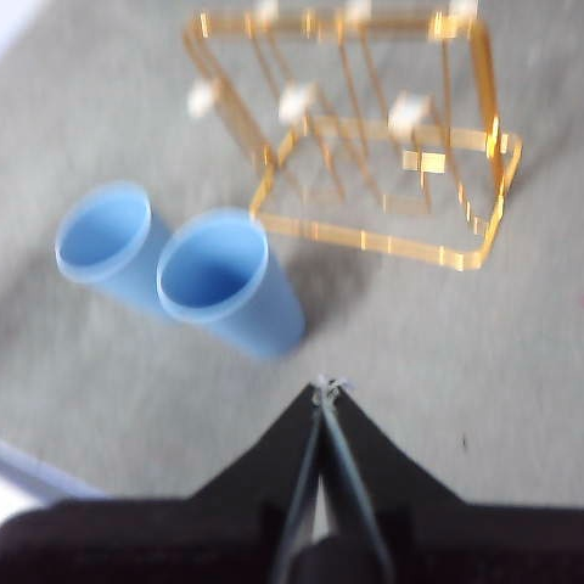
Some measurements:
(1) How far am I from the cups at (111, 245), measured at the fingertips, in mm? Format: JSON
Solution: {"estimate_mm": 390}
